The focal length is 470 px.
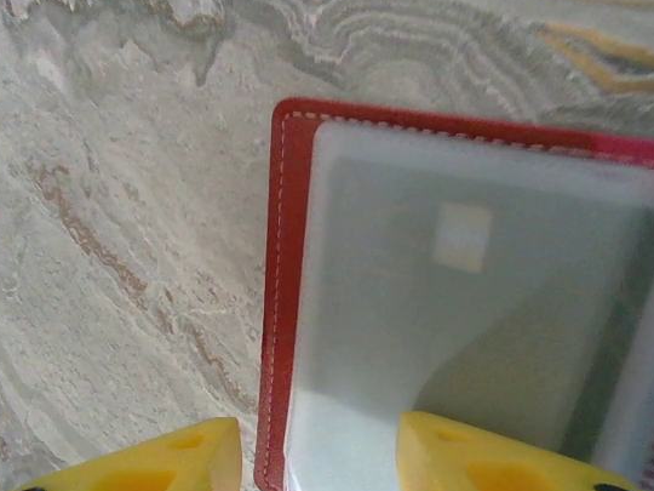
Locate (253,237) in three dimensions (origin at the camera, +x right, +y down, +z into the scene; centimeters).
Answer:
(-1.8, -0.2, 11.8)

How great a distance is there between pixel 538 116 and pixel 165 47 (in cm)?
9.1

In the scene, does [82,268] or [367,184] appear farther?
[82,268]

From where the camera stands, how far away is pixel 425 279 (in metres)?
0.086

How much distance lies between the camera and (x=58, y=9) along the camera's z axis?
140mm

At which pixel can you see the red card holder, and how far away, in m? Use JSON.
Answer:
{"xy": [288, 269], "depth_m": 0.110}

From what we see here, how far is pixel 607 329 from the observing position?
0.073 metres

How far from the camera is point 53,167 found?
16.1cm

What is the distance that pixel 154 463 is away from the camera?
7.0 centimetres

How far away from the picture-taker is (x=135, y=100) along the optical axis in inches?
5.15

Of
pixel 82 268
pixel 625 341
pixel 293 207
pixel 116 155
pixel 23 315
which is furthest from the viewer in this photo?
pixel 23 315

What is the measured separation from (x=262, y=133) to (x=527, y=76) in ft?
0.188

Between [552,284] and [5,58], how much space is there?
7.33 inches

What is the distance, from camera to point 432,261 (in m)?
0.084

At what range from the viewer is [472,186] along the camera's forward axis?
0.257 ft

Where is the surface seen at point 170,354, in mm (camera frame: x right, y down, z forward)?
(-50, 35, 148)

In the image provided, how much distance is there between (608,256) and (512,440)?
33 millimetres

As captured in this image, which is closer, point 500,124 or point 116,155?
point 500,124
